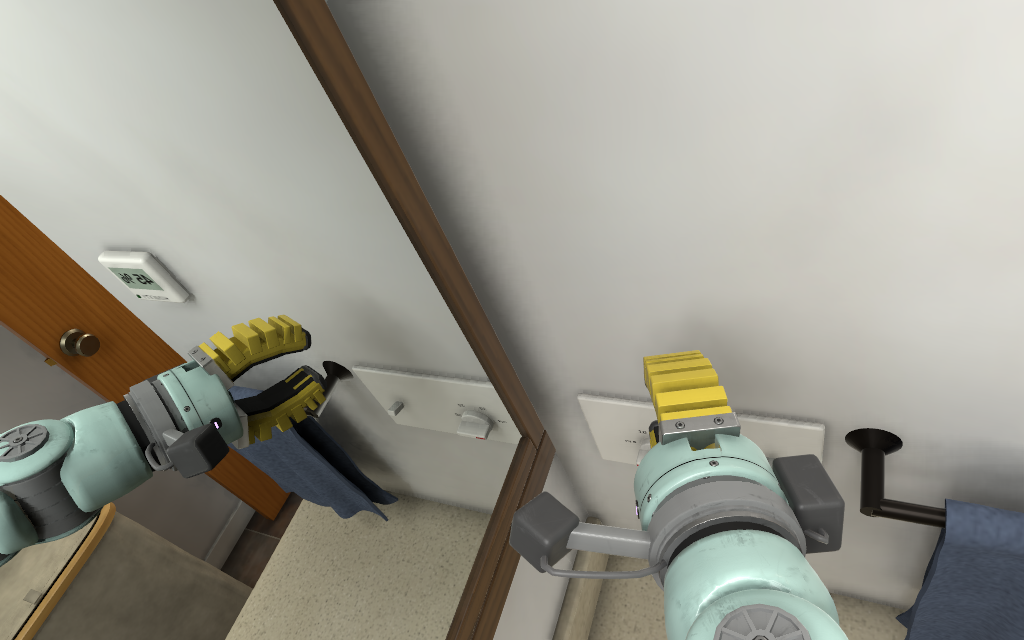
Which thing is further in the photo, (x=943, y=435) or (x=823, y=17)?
(x=943, y=435)

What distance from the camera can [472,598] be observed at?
1.613 ft

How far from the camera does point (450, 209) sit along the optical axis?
458 millimetres

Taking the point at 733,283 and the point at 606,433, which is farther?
the point at 606,433

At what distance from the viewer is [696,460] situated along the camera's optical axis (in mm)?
297

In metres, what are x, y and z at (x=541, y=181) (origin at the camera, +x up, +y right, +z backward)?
(0.089, 0.019, -0.407)

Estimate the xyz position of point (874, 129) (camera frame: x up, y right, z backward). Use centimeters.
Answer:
(9.2, 17.6, -30.8)

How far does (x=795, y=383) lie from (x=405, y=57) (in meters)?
0.359

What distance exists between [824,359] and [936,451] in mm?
133

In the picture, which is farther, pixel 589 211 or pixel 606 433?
pixel 606 433

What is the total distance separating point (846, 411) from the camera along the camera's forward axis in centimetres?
48.6

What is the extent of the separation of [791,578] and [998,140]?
0.223 meters

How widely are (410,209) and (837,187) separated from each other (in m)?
0.240

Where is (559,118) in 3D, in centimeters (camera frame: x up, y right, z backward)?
(11.6, 2.7, -36.5)

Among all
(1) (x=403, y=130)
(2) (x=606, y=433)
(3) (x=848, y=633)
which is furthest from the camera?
(3) (x=848, y=633)

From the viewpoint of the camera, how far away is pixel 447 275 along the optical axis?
16.86 inches

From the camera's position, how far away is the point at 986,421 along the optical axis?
0.442 m

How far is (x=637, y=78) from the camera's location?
1.081ft

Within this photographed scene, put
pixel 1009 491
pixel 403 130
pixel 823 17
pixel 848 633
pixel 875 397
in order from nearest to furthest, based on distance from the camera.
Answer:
pixel 823 17 → pixel 403 130 → pixel 875 397 → pixel 1009 491 → pixel 848 633

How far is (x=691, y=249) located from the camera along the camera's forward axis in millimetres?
410

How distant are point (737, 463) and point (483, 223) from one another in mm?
247

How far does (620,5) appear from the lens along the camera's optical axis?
303 millimetres

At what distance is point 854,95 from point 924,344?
0.191 meters
